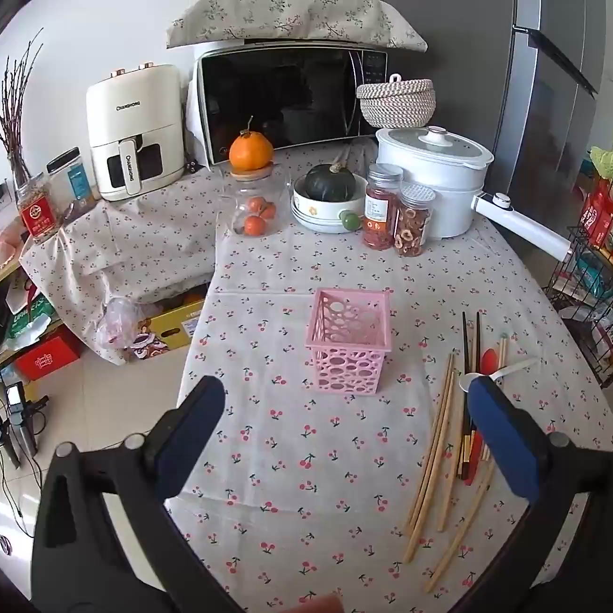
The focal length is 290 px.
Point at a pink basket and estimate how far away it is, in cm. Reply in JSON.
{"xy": [340, 360], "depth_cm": 28.0}
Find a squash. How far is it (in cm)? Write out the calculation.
Position in the image: (327, 181)
Edges: (303, 182), (355, 182)
Size in the image = 355 - 303 = 52 px
True size ≈ 9.8 cm
Depth = focal length * true size / size in the image = 290 * 9.8 / 52 = 54.7 cm
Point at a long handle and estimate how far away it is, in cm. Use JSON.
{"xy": [495, 207], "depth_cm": 46.4}
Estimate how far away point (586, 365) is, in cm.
33.5
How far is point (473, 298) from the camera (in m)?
0.446
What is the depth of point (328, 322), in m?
0.337
